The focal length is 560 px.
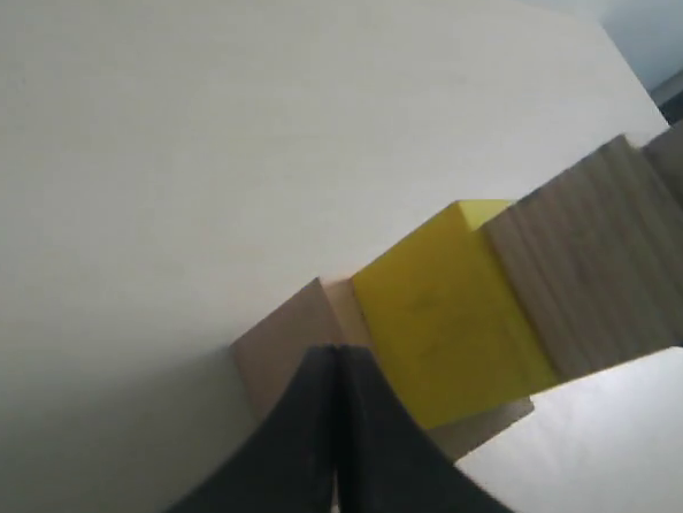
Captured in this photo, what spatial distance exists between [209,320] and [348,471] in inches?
7.21

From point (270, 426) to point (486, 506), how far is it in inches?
1.29

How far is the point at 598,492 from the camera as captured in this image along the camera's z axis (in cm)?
36.9

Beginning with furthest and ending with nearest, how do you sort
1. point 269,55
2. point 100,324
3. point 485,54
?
point 485,54 → point 269,55 → point 100,324

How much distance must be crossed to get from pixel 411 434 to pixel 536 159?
0.490 meters

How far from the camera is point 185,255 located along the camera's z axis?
0.879 feet

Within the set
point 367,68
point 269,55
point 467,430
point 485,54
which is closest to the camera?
point 467,430

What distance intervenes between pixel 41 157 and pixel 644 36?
100.9 centimetres

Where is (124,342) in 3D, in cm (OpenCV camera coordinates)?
(-8.9, 3.5, 23.4)

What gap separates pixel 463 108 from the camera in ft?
1.611

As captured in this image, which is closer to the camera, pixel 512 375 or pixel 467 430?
pixel 512 375

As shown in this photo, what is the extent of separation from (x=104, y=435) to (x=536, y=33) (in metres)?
0.649

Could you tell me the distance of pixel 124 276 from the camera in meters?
0.246

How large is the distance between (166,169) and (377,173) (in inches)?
5.91

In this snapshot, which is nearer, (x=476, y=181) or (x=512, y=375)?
(x=512, y=375)

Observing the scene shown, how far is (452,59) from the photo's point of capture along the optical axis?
1.708 ft

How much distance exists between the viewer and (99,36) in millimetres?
295

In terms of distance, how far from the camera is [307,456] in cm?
7.7

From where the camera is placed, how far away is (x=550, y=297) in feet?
0.516

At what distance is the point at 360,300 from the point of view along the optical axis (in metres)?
0.207

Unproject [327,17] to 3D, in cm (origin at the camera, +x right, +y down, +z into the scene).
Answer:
(-1.1, -18.3, 43.0)

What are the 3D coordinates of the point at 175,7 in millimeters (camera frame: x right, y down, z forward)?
(-100, -150, 339)
